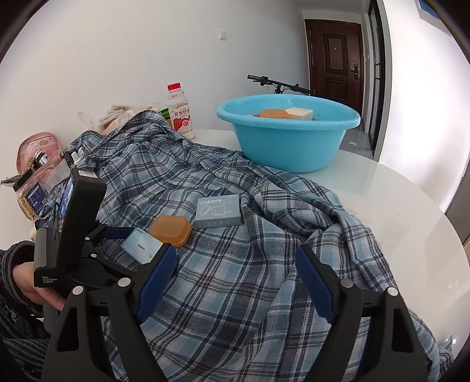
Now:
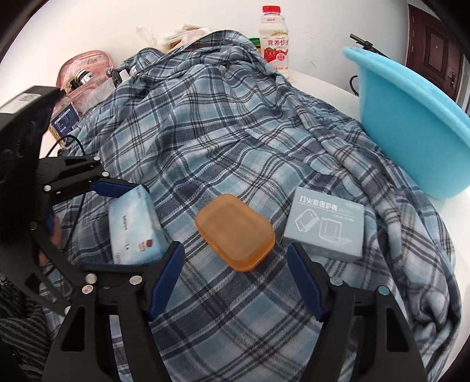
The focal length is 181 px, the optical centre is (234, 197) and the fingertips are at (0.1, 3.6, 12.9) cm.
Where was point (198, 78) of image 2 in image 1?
[133, 154]
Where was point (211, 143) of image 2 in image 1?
[150, 193]
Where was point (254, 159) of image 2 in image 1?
[175, 196]
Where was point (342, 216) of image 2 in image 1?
[224, 202]
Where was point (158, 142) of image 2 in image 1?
[119, 199]
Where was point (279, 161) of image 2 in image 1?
[189, 191]
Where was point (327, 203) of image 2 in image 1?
[215, 200]
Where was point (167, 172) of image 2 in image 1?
[129, 215]
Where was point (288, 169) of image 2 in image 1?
[194, 194]
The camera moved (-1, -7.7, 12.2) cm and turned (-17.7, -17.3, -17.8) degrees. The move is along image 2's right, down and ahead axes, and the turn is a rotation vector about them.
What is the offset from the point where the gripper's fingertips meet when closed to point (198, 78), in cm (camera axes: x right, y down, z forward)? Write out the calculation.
In image 1: (133, 154)
Lens distortion: too large to triangulate
Depth ≈ 22.2 cm
Right of the camera ≈ -5.3 cm
Down from the camera ≈ -17.7 cm
From the fingertips = (right, down, depth) - fingertips = (-5.3, -17.7, 22.2) - (0.1, 3.6, 12.9) = (-5.4, -21.3, 9.3) cm
Would closing now pinch that exact spot? no
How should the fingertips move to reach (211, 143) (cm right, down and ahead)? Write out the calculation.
In image 1: (150, 193)
Lens distortion: too large to triangulate
Depth ≈ 20.8 cm
Right of the camera ≈ -2.6 cm
Down from the camera ≈ -6.4 cm
From the fingertips = (right, down, depth) - fingertips = (-2.6, -6.4, 20.8) - (0.1, 3.6, 12.9) = (-2.7, -10.0, 7.9) cm
Would closing now pinch that exact spot? no
